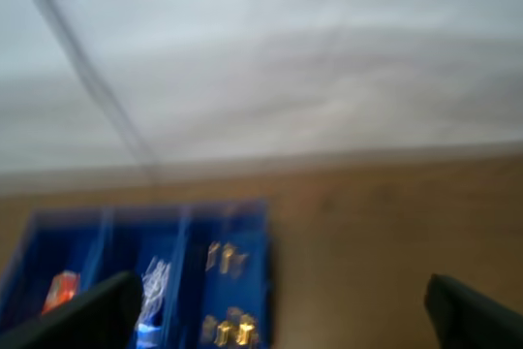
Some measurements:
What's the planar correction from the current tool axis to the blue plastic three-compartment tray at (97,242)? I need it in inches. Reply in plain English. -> You'd move 9 inches to the left and 7 inches down.
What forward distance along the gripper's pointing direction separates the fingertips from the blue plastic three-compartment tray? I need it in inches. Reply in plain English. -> Approximately 8 inches.
